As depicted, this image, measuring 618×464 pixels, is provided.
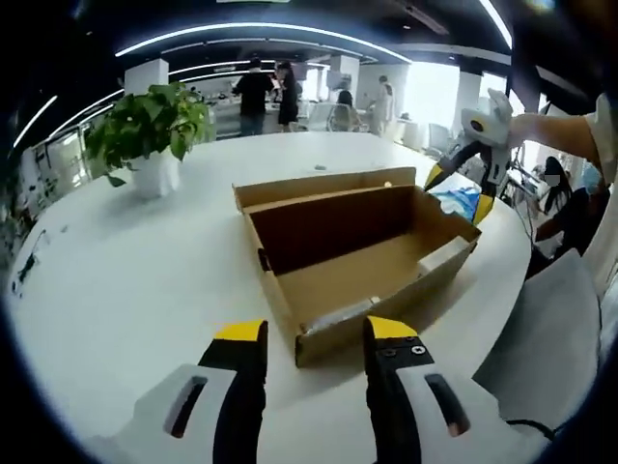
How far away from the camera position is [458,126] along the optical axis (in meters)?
3.38

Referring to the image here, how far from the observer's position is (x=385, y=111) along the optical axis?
10.128ft

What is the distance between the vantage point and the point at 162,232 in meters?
0.31

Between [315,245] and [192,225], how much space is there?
0.794ft

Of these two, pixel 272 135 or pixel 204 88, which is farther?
pixel 204 88

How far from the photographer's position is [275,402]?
13.8 cm

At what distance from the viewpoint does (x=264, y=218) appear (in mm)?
234

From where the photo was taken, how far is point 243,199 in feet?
1.17

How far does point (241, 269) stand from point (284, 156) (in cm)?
52.2

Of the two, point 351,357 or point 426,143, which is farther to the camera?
point 426,143

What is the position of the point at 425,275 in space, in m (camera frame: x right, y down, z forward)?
(0.105, 0.044, 0.173)

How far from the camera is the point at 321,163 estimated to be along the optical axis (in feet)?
2.08

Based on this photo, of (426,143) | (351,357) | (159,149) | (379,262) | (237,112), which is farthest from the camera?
(426,143)

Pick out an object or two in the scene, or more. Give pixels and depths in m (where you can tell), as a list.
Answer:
- white table (126, 279)
- potted plant (154, 135): 0.305 m

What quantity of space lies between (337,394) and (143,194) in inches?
23.67

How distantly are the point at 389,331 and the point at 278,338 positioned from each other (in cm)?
14.6

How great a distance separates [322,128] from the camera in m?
2.56

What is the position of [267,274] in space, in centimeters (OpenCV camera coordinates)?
(-4.0, 3.6, 16.1)
